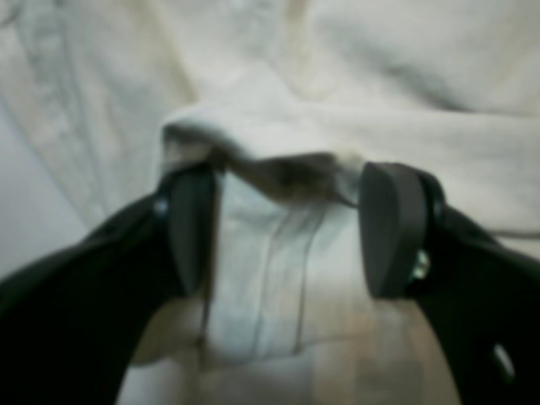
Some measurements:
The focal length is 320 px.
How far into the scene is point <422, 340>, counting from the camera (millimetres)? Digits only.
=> 121
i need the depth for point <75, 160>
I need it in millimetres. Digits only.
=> 111
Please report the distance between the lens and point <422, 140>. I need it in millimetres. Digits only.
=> 105
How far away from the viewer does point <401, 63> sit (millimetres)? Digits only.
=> 113
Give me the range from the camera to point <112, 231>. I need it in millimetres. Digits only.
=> 78
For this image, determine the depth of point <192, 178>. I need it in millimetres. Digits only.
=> 93
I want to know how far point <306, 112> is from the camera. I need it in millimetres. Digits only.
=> 104
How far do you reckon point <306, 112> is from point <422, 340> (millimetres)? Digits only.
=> 96
